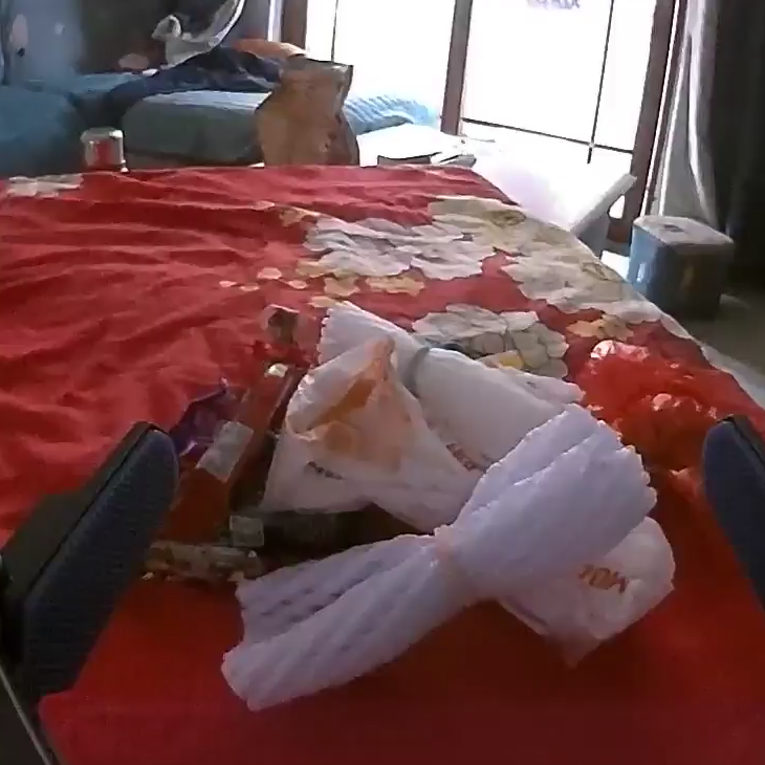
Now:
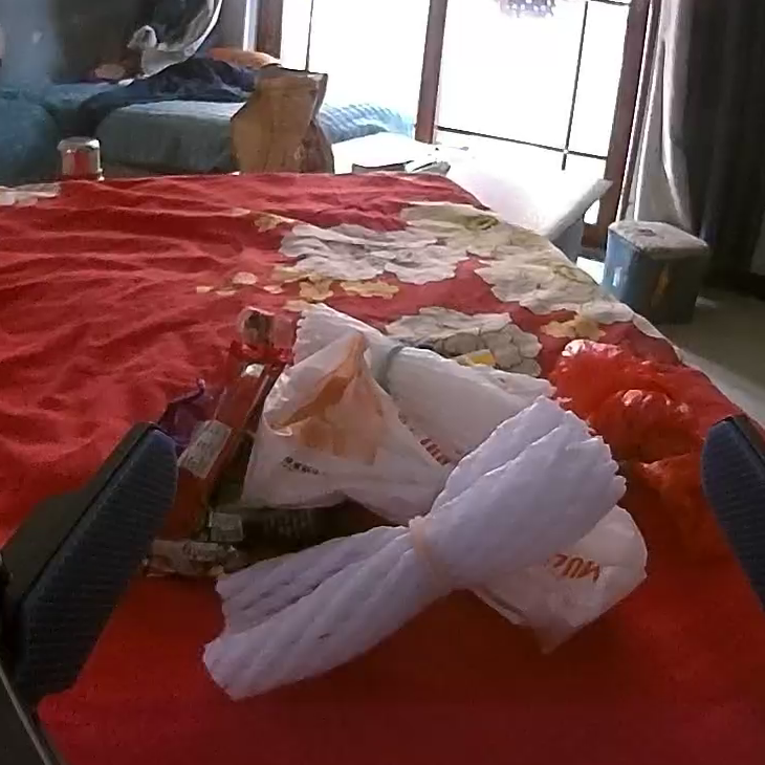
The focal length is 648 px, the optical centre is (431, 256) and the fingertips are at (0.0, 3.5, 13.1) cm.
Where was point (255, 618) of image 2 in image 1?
[275, 627]
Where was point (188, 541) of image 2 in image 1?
[207, 545]
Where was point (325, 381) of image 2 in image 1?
[350, 385]
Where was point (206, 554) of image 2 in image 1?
[227, 560]
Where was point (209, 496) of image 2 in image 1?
[230, 500]
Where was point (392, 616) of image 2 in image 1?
[414, 628]
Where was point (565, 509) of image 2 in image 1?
[594, 521]
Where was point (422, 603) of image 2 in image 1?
[446, 614]
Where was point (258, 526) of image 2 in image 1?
[279, 531]
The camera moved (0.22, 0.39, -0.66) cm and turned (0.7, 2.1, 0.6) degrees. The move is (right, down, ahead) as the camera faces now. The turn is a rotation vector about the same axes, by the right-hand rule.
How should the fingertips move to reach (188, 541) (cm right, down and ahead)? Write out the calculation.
Same point in image 1: (207, 545)
Lens distortion: noticeable, but triangulation still works here
Without the rotation = (207, 545) rotated by (-0.7, -2.1, -0.6) degrees = (182, 561)
Parallax in y = 561 - 541 = 20 px
Pixels from centre = 561 - 256 = 305 px
Depth = (focal length * move down - pixels from centre * move ahead) / parallax = (648 * 0.39 - 305 * (-0.66)) / 20 = (252.72 - (-201.3)) / 20 = 454.02 / 20 = 22.7 cm
Right of the camera: about -9.7 cm
Down from the camera: about 11.4 cm
Offset = (right, down, depth) - fingertips = (-9.7, 11.4, 22.7) - (0.0, 3.5, 13.1) = (-9.7, 7.9, 9.6) cm
Is that point where the fingertips would close? no
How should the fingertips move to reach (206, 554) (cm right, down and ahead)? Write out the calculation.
Same point in image 1: (227, 560)
Lens distortion: noticeable, but triangulation still works here
Without the rotation = (227, 560) rotated by (-0.7, -2.1, -0.6) degrees = (203, 576)
Parallax in y = 576 - 554 = 22 px
Pixels from centre = 576 - 256 = 320 px
Depth = (focal length * move down - pixels from centre * move ahead) / parallax = (648 * 0.39 - 320 * (-0.66)) / 22 = (252.72 - (-211.2)) / 22 = 463.92 / 22 = 21.1 cm
Right of the camera: about -8.3 cm
Down from the camera: about 11.1 cm
Offset = (right, down, depth) - fingertips = (-8.3, 11.1, 21.1) - (0.0, 3.5, 13.1) = (-8.3, 7.6, 8.0) cm
Is that point where the fingertips would close? no
